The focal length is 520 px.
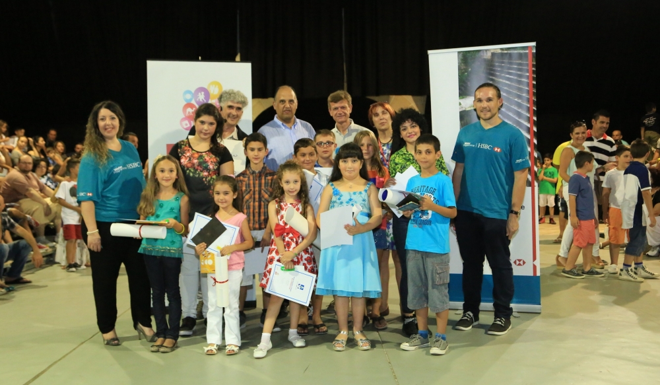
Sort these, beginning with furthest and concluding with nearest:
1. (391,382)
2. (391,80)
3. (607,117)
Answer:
(391,80) → (607,117) → (391,382)

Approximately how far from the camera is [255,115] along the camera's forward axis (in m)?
9.72

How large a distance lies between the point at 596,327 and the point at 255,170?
2773 millimetres

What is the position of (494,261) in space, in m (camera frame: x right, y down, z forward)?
(1.19, 0.50, 3.78)

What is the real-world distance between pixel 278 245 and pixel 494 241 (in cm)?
153

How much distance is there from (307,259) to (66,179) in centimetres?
456

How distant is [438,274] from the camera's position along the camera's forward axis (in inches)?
134

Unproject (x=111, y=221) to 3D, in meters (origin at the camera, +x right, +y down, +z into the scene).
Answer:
(-1.50, 0.20, 3.59)

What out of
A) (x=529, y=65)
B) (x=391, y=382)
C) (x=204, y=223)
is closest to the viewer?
(x=391, y=382)

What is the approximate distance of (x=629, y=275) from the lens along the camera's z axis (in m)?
5.40

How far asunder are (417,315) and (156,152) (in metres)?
2.60

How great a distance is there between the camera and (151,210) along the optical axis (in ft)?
11.6

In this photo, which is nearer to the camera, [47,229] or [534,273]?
[534,273]

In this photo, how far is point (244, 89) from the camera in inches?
185

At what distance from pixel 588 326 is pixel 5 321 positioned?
4.63 m

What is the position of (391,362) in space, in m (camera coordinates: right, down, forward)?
(0.38, 1.04, 3.20)

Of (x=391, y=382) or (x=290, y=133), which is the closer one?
(x=391, y=382)

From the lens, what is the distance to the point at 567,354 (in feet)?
10.7

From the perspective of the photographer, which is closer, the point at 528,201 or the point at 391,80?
the point at 528,201

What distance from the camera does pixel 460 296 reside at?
4484 mm

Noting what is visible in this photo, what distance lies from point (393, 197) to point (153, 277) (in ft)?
5.62

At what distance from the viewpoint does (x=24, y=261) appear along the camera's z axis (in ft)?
19.4

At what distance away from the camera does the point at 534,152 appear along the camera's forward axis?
4254 millimetres
